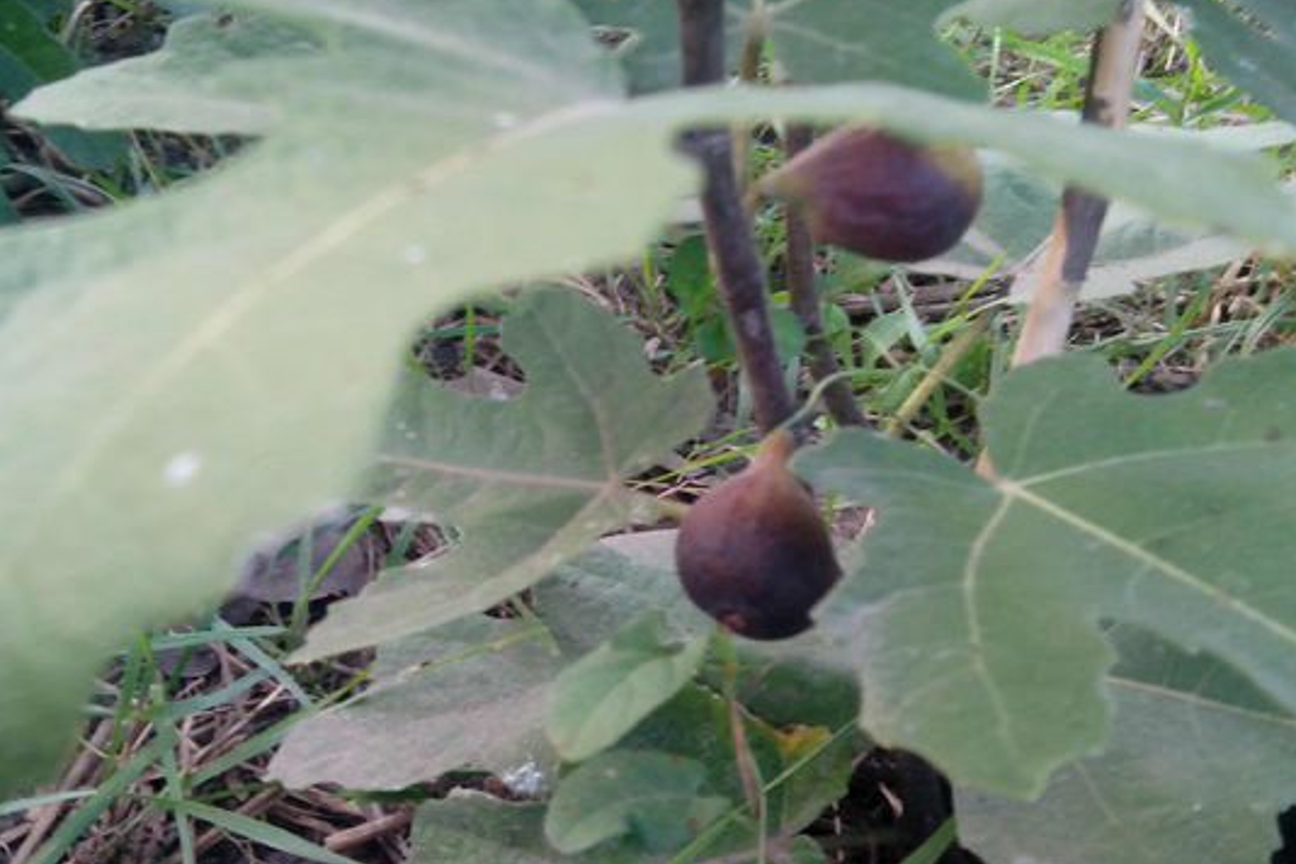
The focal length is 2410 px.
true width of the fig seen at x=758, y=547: 0.036 metres
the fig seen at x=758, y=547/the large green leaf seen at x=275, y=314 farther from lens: the fig
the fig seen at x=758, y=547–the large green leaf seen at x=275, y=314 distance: 0.191 metres
